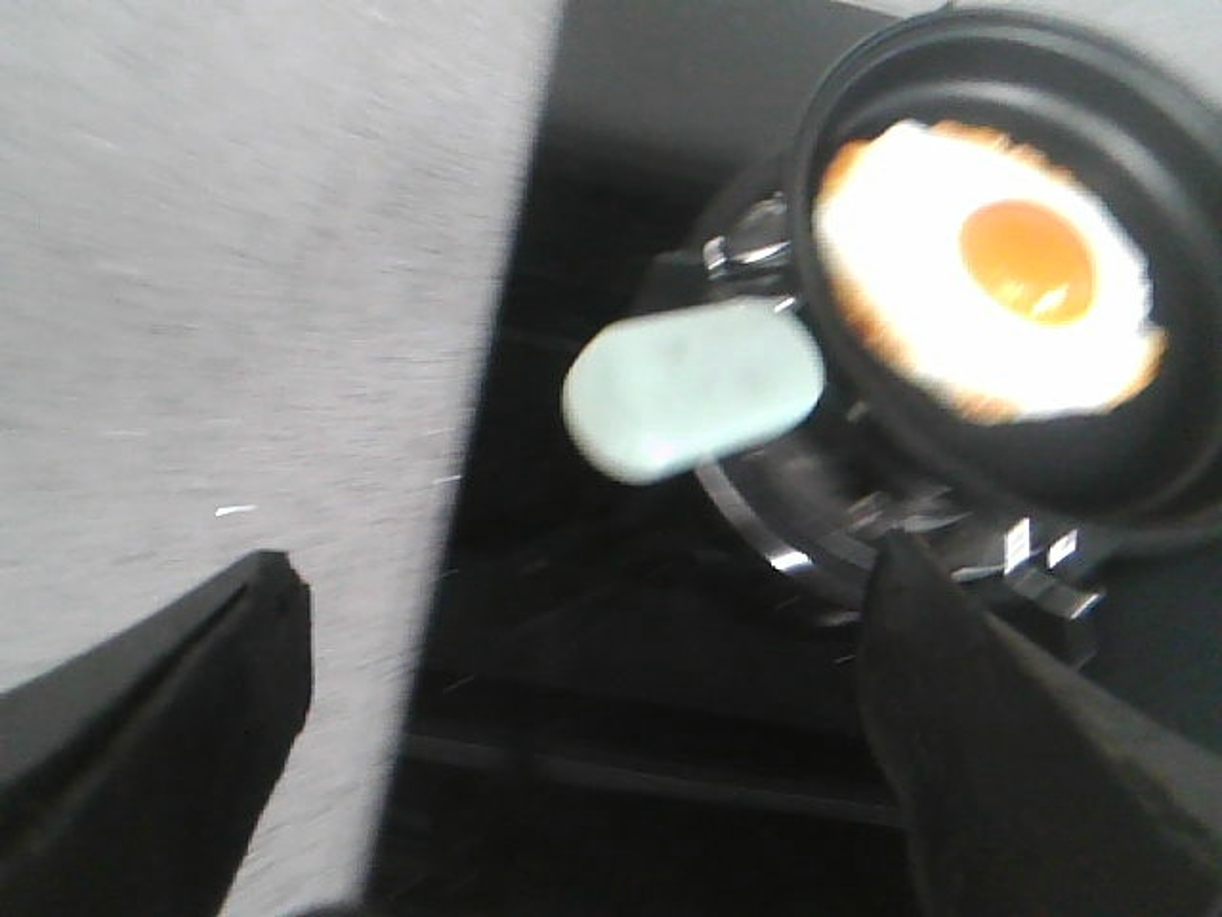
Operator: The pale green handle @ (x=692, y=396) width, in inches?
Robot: about 1.4 in
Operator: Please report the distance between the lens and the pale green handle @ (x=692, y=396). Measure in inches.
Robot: about 7.6 in
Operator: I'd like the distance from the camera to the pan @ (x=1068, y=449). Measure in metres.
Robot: about 0.267 m
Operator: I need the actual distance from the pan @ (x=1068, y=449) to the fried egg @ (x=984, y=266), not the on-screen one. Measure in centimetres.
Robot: about 5.8 cm
